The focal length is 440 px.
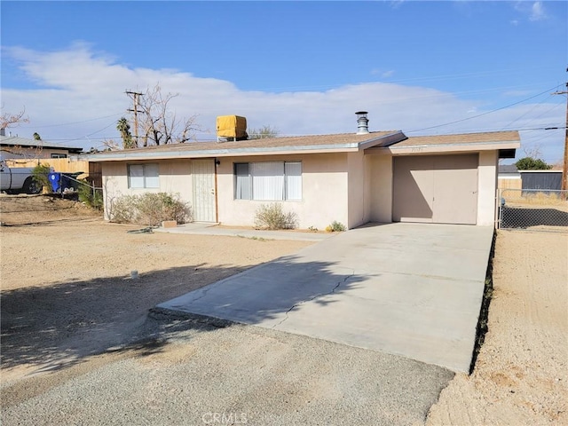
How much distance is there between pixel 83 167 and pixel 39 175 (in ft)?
15.0

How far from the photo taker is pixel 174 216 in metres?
16.0

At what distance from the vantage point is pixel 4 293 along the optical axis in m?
6.91

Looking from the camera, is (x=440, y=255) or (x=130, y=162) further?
(x=130, y=162)

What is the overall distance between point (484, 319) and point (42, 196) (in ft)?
71.7

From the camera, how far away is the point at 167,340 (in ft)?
16.2

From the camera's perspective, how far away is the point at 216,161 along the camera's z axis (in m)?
15.2

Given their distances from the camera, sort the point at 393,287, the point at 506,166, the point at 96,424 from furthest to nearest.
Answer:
the point at 506,166, the point at 393,287, the point at 96,424

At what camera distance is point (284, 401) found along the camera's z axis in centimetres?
358

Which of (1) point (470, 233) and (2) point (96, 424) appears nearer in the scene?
(2) point (96, 424)

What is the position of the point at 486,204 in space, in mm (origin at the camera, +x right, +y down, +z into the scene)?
(6559, -273, 14086)

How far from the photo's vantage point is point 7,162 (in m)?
28.7

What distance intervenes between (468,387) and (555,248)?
8980 mm

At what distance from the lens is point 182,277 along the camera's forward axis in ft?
26.3

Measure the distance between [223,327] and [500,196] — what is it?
11.7 metres

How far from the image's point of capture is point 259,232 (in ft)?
43.6

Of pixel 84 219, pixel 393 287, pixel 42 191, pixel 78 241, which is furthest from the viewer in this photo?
pixel 42 191

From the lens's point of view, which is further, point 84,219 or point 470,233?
point 84,219

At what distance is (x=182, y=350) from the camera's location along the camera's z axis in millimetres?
4645

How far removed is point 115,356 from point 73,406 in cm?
103

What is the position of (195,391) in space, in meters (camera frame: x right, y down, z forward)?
(-0.76, 1.53, 3.74)

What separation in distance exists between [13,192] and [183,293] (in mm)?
21202

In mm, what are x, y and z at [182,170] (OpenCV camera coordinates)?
(-3759, -1559, 16109)
